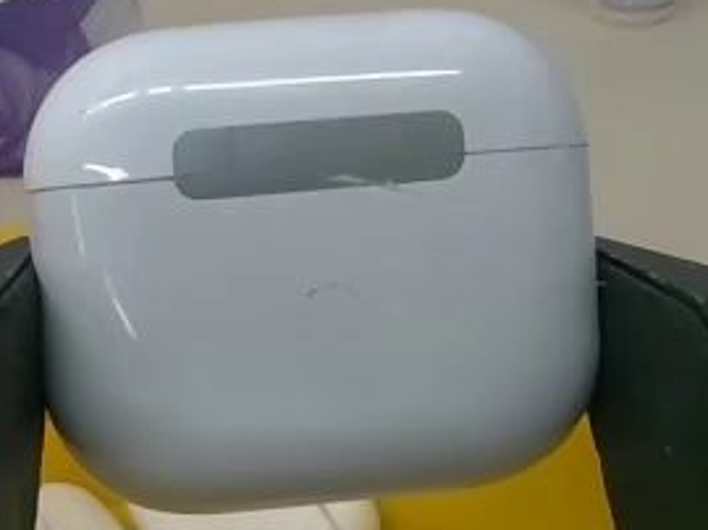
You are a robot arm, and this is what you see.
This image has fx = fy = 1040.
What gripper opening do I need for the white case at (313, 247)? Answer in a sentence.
The white case at (313, 247) has a width of 4.8cm.

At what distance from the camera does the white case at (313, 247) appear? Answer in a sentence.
From the lens, the white case at (313, 247) is about 8.7cm away.

